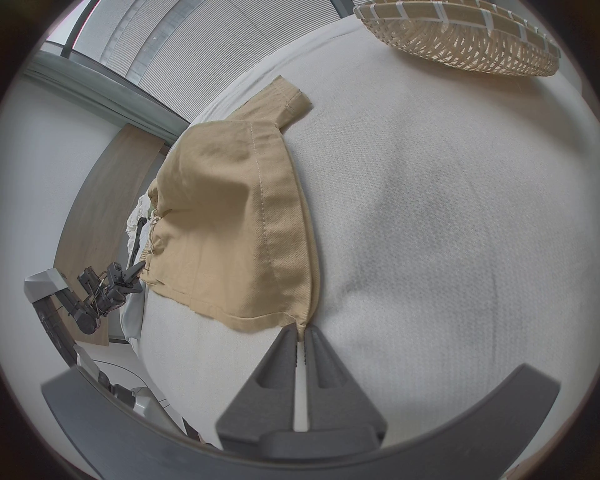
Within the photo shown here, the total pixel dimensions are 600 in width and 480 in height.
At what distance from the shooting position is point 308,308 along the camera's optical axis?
80 millimetres

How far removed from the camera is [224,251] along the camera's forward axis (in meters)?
0.127

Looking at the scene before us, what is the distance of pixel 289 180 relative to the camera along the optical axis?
0.291 ft

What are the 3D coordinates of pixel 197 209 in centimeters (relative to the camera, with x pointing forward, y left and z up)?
(14.4, 10.2, 3.2)

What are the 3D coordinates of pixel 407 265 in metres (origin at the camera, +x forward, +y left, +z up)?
(0.066, -0.051, -0.011)

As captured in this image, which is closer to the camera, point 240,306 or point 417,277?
point 417,277

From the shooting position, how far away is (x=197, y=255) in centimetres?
15.6

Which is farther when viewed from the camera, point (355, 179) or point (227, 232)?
point (227, 232)

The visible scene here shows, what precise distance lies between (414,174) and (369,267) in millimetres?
57

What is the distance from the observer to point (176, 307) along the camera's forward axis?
17.4 cm

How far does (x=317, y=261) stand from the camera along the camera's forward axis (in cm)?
8.4

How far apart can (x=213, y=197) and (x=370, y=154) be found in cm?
11.3

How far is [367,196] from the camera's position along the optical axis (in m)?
0.085

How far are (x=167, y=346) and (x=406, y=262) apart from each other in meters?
0.333

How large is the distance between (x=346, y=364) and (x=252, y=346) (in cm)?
6.6

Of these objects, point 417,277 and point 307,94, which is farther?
point 307,94

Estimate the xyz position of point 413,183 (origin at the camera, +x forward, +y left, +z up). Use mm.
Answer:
(72, -61, 30)

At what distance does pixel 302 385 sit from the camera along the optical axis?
0.075 meters

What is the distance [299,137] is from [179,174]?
0.375 ft

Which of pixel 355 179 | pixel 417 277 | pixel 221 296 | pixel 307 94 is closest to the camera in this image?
pixel 417 277

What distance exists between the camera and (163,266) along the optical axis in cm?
20.4

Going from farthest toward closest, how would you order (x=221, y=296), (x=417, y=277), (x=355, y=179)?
1. (x=221, y=296)
2. (x=355, y=179)
3. (x=417, y=277)

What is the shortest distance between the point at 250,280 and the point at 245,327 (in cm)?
3.9
